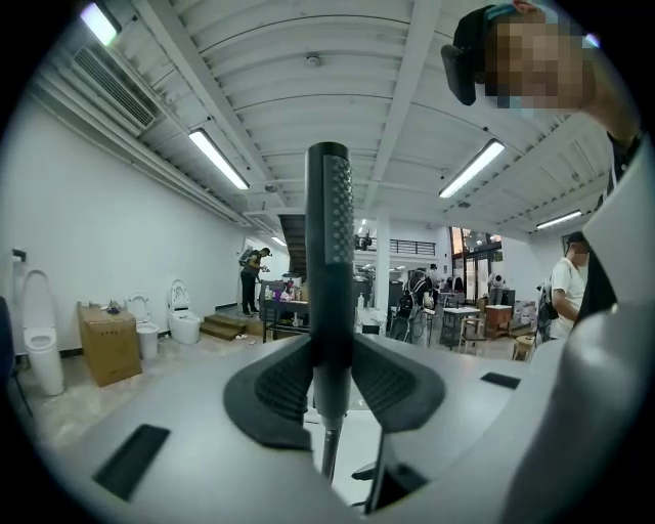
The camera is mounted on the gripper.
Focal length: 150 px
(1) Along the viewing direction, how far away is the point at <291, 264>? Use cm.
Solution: about 487.6 centimetres
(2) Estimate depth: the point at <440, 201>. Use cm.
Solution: about 247.8 centimetres
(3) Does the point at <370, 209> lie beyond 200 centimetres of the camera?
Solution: yes
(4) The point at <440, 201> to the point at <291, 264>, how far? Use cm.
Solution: about 432.7 centimetres
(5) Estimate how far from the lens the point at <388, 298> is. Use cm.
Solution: about 271.6 centimetres
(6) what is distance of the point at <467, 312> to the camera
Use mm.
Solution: about 2246 millimetres
